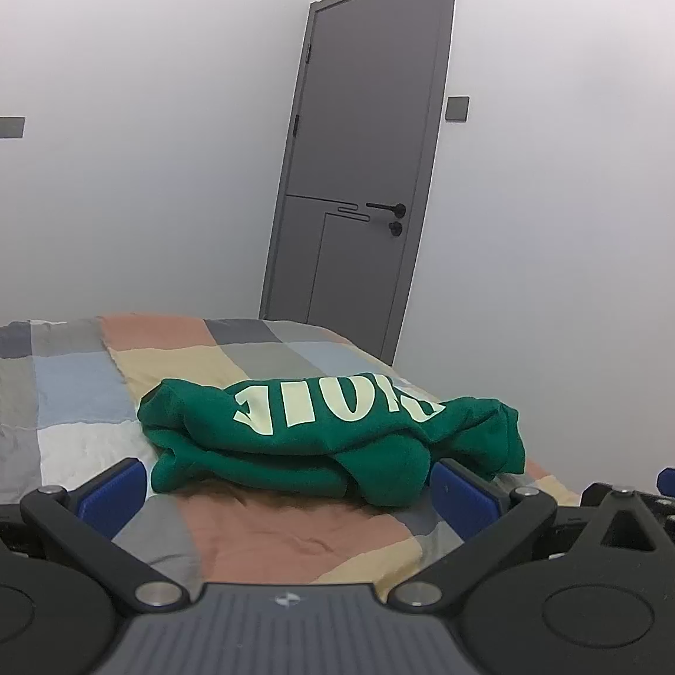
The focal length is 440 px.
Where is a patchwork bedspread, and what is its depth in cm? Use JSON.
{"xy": [26, 406], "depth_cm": 60.9}
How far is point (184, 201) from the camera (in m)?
1.900
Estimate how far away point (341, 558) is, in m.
0.367
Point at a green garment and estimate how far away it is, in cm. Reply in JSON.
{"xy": [327, 436], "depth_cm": 44.0}
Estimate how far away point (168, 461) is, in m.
0.453
